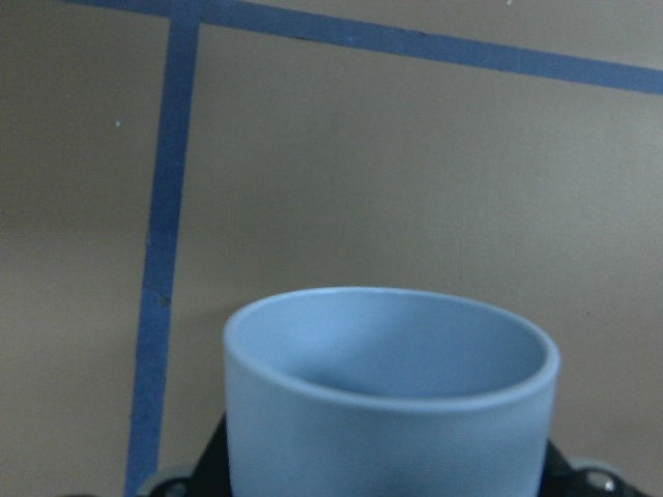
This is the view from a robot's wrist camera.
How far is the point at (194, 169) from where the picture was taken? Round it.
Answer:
16 centimeters
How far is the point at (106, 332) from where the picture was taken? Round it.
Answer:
16 centimeters
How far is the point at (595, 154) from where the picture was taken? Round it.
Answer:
19 centimeters
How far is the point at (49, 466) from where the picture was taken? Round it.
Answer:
16 centimeters
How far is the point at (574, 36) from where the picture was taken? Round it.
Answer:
18 centimeters
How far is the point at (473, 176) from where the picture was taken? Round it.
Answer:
18 centimeters
